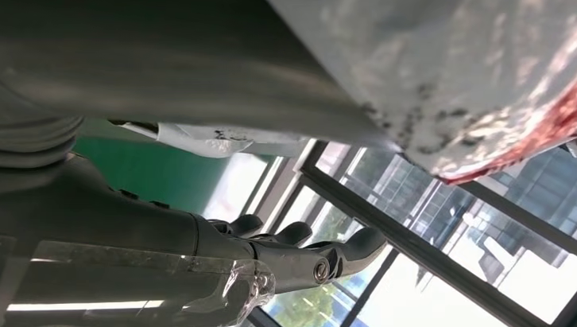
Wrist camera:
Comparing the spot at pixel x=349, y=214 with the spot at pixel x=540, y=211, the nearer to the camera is the spot at pixel x=540, y=211.
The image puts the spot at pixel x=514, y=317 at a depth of 203 centimetres.
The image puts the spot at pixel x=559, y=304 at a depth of 198 centimetres.
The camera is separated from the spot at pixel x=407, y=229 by 239 centimetres.
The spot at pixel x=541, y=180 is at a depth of 204 centimetres.
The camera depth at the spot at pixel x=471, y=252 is 221 centimetres.
